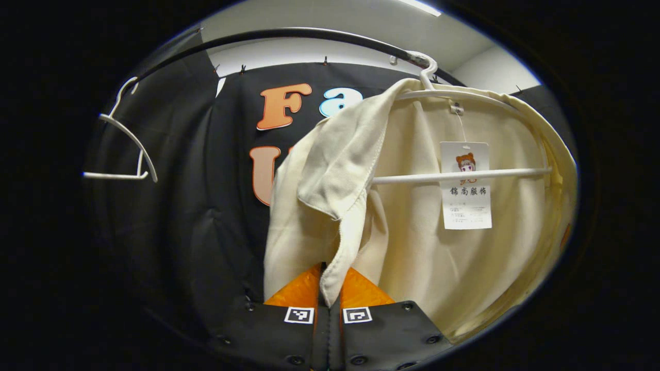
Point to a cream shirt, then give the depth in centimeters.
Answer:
(438, 247), 12 centimeters
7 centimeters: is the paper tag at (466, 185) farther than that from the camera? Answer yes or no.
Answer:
yes
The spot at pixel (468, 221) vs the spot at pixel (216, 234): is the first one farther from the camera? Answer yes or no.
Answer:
no
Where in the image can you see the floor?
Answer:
not in frame
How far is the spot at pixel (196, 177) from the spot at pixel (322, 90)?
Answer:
82 centimeters
